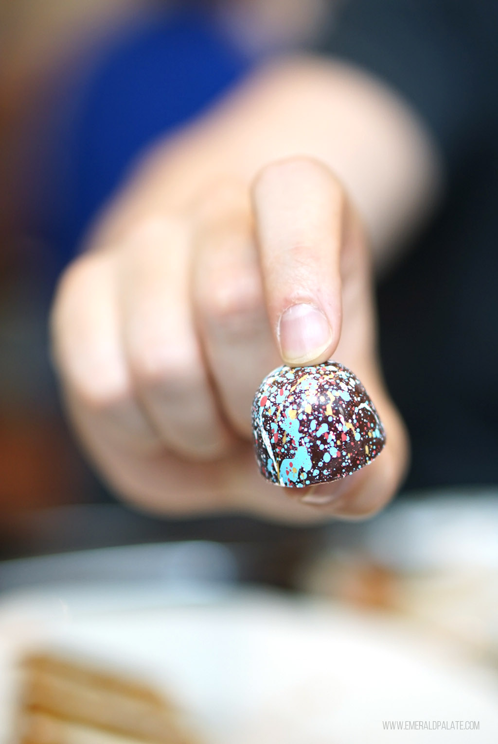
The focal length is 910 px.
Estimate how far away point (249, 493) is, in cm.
25.8
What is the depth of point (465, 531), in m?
0.289
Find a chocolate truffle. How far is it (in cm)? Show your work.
Location: (314, 426)
Endpoints: (253, 431), (379, 418)
Span in the image = √((379 - 253)² + (431 - 418)²) = 127 px
True span ≈ 2.7 cm
Depth = focal length · true span / span in the image = 910 · 2.7 / 127 = 19.3 cm
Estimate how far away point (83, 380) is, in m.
0.235
